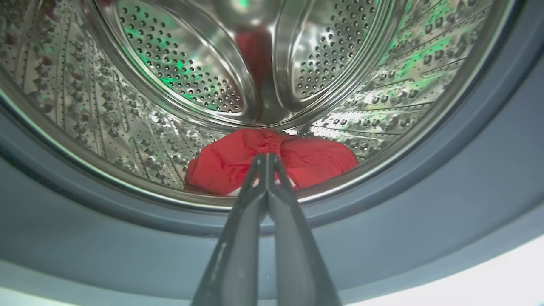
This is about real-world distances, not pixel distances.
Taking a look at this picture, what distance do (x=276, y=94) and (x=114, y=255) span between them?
0.397m

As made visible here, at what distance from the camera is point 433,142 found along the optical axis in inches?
5.53

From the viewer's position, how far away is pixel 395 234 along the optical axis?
136 mm

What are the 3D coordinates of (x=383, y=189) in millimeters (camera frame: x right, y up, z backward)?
(88, -32, -161)

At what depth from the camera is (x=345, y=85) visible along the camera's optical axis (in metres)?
0.434

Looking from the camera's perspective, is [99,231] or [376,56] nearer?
[99,231]

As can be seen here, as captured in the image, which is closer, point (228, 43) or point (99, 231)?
point (99, 231)

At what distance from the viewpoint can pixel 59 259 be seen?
11.3cm

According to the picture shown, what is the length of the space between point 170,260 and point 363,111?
13.97 inches

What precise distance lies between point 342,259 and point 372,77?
0.344 metres

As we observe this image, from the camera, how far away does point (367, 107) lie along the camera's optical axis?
36.3 cm

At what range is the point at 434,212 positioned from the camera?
0.412 feet

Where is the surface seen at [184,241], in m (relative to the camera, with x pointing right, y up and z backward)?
(-0.071, -0.078, -0.173)

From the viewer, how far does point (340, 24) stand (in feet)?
1.288

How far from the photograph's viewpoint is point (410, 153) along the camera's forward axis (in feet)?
0.505

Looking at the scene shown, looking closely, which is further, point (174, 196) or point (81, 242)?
point (174, 196)

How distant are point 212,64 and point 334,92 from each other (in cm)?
26.1

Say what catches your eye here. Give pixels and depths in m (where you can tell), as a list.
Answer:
- grey seal (424, 204): 0.134 m
- drum (178, 76)
